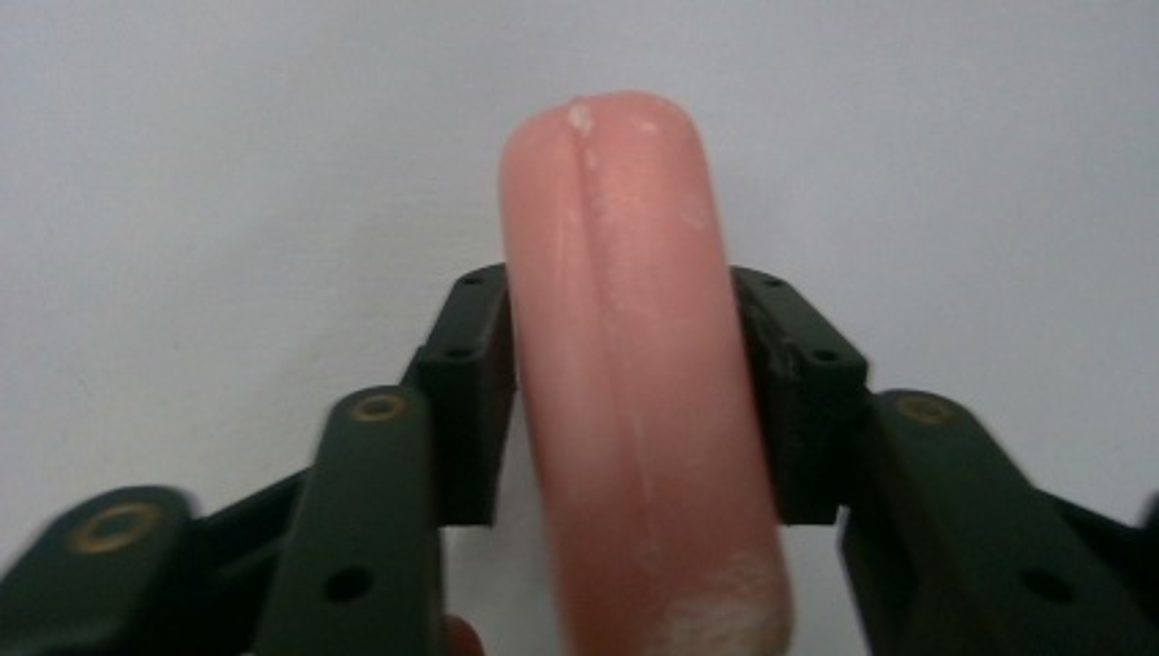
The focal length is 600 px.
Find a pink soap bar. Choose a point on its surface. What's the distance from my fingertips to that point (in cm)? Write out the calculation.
Where the fingertips would meet: at (606, 302), depth ≈ 10.8 cm
Pink soap bar: at (646, 430), depth ≈ 7.3 cm
Forward = object depth - fingertip depth = 7.3 - 10.8 = -3.5 cm
Right of the fingertips ≈ 0.3 cm
Down from the fingertips ≈ 1.7 cm
Straight-line distance = √(forward² + right² + down²) = √((-3.5)² + 0.3² + 1.7²) = 3.9 cm
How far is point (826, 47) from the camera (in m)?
0.142
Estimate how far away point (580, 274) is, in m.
0.076
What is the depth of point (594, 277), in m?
0.075
